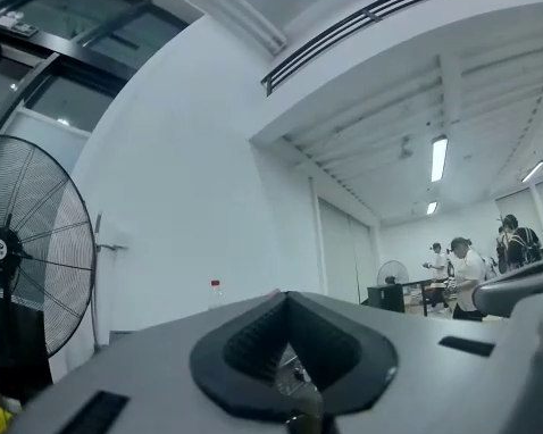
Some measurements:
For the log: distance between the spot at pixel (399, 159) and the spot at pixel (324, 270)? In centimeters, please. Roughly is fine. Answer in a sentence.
The distance separating the spot at pixel (399, 159) and the spot at pixel (324, 270) is roughly 208 cm.
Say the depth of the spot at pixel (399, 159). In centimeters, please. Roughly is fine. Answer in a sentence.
From the lens, the spot at pixel (399, 159) is about 220 cm away.
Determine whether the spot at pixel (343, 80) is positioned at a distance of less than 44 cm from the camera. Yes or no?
No
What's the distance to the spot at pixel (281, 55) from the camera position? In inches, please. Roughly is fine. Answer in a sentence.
The spot at pixel (281, 55) lies at roughly 90 in from the camera.
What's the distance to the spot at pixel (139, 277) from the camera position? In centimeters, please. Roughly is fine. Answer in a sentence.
The z-distance from the camera to the spot at pixel (139, 277) is 78 cm.
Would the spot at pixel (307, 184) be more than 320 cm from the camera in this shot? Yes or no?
No
